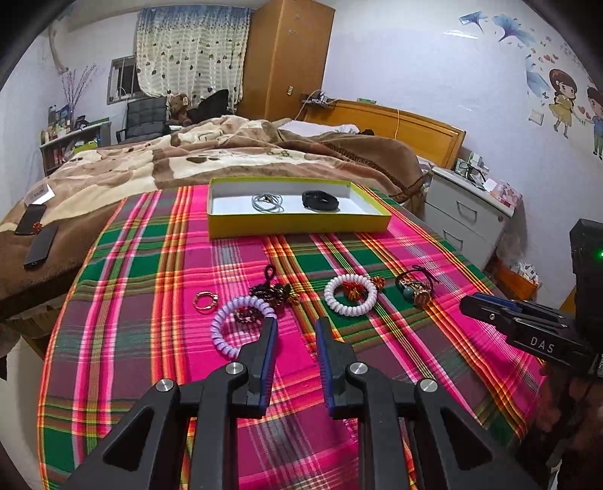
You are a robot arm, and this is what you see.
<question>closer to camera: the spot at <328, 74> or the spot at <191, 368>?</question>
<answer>the spot at <191, 368></answer>
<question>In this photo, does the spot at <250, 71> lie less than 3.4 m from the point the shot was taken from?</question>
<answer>yes</answer>
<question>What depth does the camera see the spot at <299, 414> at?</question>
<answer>0.134 m</answer>
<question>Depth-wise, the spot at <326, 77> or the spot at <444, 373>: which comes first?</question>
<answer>the spot at <444, 373></answer>
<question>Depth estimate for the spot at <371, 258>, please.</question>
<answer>0.299 m</answer>
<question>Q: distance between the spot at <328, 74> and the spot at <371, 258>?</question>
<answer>2.251 m</answer>
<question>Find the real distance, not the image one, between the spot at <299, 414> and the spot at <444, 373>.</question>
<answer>0.139 m</answer>
